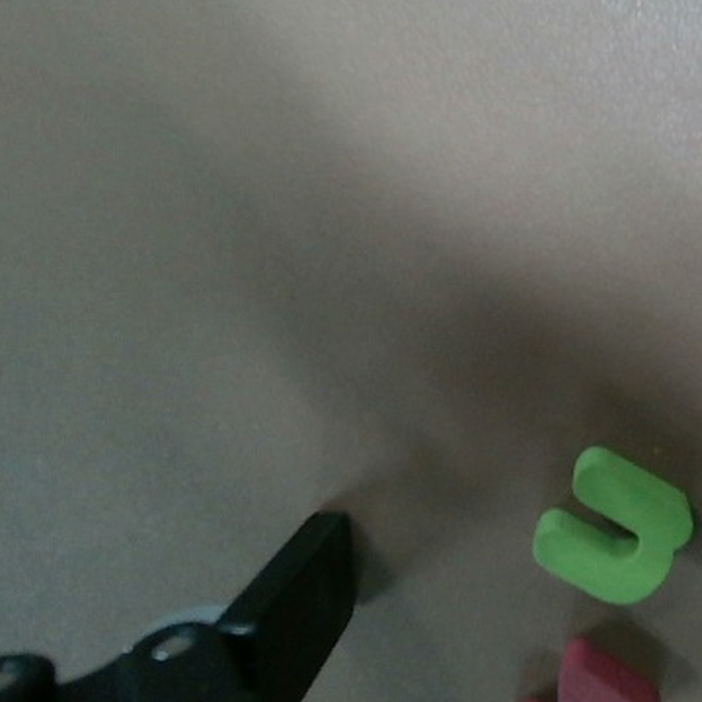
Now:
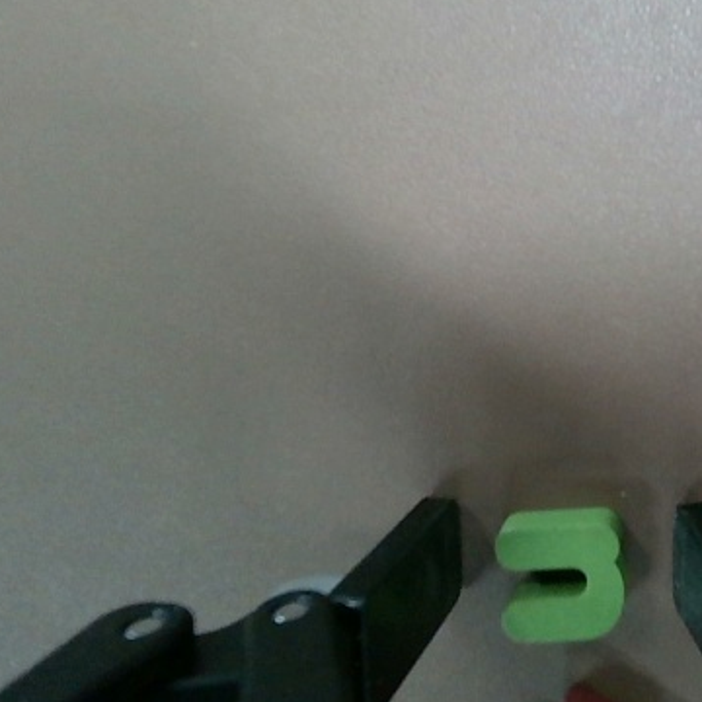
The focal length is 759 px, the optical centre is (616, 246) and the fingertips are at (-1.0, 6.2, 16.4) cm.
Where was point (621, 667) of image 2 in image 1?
[629, 622]
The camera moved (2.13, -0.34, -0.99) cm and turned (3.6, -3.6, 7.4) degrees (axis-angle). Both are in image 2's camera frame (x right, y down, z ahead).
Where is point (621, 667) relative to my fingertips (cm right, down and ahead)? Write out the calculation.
Same point in image 1: (629, 622)
Lens distortion: small
Without the rotation = (629, 622) rotated by (-3.6, 3.6, -7.4) degrees = (731, 677)
Parallax in x = 731 - 621 = 110 px
Pixels from centre = 731 - 616 = 115 px
Depth = (focal length × move right - pixels from centre × move ahead) / parallax = (759 × 2.13 - 115 × (-0.99)) / 110 = (1616.67 - (-113.85)) / 110 = 1730.52 / 110 = 15.7 cm
Right of the camera = (x - centre x) × depth / focal length = (621 - 616) × 15.7 / 759 = 0.1 cm
Down from the camera = (y - centre y) × depth / focal length = (667 - 246) × 15.7 / 759 = 8.7 cm
From the fingertips = (right, down, depth) - fingertips = (0.1, 8.7, 15.7) - (-1.0, 6.2, 16.4) = (1.1, 2.5, -0.7) cm
Is that point where the fingertips would close? no
